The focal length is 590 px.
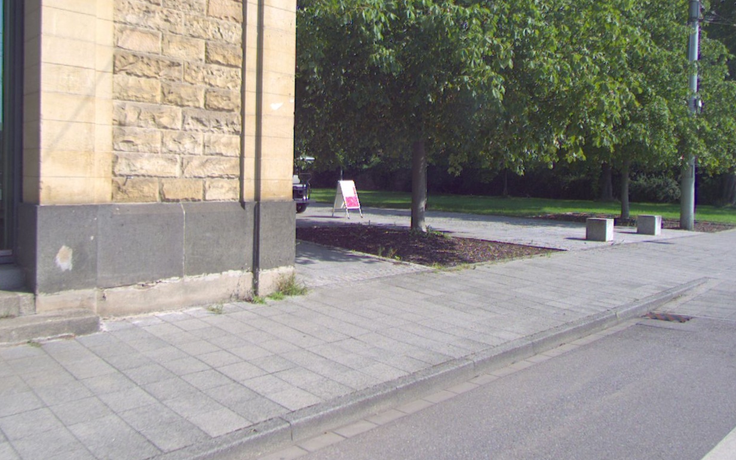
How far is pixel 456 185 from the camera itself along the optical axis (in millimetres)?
45232

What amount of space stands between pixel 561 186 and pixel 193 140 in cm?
3700

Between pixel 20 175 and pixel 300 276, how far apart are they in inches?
129

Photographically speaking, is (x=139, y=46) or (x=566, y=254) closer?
(x=139, y=46)

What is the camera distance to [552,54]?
9120mm

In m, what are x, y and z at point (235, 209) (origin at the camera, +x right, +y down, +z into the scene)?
(-1.44, -0.20, 6.30)

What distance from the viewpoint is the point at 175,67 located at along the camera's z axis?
5693 mm

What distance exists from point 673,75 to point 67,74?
18908mm

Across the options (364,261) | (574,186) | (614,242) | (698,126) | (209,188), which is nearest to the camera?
(209,188)

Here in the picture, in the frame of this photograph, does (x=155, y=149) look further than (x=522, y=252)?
No

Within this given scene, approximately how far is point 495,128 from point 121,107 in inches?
319

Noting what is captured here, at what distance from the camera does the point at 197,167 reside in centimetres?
597

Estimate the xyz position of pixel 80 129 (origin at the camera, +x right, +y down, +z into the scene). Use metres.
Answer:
(-2.55, -0.85, 4.95)

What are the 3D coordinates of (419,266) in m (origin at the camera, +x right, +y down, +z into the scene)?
(0.75, 0.51, 9.10)

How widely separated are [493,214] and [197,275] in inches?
671

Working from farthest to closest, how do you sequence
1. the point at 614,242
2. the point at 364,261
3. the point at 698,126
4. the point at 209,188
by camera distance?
the point at 698,126 → the point at 614,242 → the point at 364,261 → the point at 209,188

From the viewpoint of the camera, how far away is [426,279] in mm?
8168

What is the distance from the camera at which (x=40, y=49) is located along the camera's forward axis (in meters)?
4.71

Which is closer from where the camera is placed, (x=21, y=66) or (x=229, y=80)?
(x=21, y=66)

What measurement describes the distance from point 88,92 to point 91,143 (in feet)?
1.44

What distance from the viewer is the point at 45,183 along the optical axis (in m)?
4.77

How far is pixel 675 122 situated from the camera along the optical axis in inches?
777

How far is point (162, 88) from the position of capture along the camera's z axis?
5.61 meters
